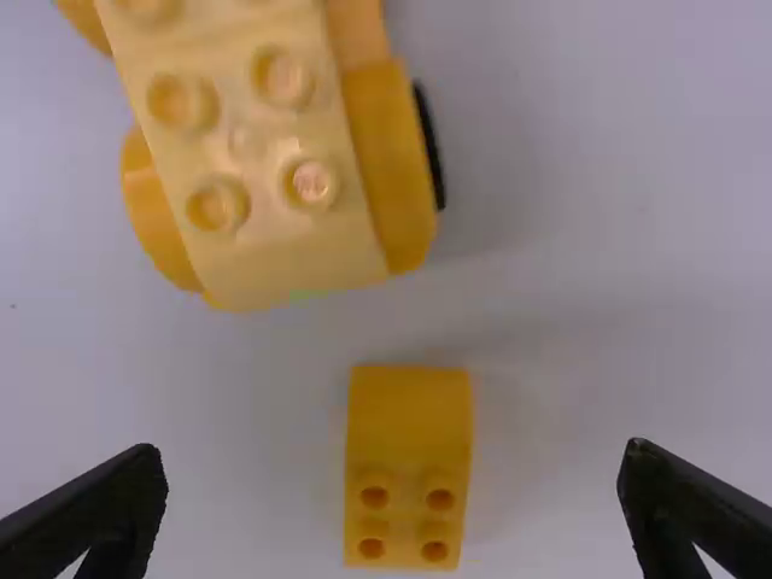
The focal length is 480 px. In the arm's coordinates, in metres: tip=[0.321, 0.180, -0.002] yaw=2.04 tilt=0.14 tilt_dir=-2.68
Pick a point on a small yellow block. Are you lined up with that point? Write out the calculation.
Small yellow block: at (410, 465)
Where the gripper would land: (390, 425)
Offset right in the picture ≈ 0.005 m
Offset up in the picture ≈ -0.010 m
Picture right, in the arm's axes = (cos(yaw), sin(yaw)) = (cos(2.04), sin(2.04)) = (-0.452, 0.892)
Picture up, in the arm's axes = (-sin(yaw), cos(yaw)) = (-0.892, -0.452)
Move = offset right · picture right + offset up · picture up = 0.005 · (-0.452, 0.892) + (-0.010) · (-0.892, -0.452) = (0.007, 0.009) m
Target = tip + move = (0.321, 0.180) + (0.007, 0.009) = (0.328, 0.189) m
Distance to move = √(0.007² + 0.009²) = 0.011 m
Lined up (within 0.02 m)? 0.011 < 0.02, so yes
